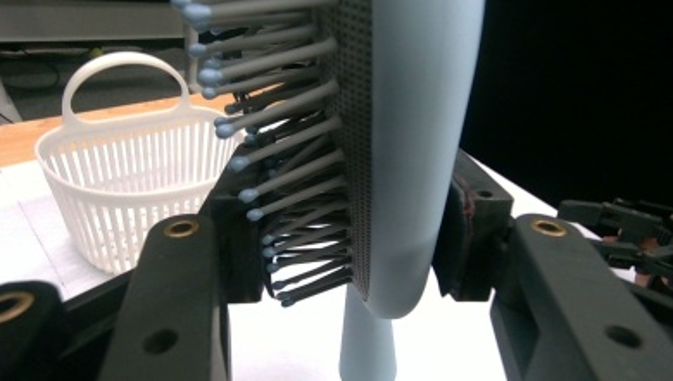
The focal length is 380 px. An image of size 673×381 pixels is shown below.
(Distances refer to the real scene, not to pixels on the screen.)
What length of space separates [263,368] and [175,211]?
12.6 cm

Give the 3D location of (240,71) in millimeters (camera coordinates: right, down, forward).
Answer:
(-19, -23, 72)

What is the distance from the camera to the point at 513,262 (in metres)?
0.079

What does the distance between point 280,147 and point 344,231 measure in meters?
0.027

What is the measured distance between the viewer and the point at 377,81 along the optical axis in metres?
0.065

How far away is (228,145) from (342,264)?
0.852 ft

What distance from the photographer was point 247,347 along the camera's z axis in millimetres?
270

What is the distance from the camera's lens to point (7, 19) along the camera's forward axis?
1.270 metres

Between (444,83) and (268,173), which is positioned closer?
(444,83)

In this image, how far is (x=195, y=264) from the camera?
0.219ft

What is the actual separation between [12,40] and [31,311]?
5.732ft

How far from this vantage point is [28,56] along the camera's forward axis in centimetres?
163.2

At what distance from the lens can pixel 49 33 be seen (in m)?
1.383

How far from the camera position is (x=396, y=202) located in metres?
0.078

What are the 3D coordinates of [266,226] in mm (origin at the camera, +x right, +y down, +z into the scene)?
(-17, 9, 89)

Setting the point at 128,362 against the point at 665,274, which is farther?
the point at 665,274

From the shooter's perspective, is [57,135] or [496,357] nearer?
[57,135]
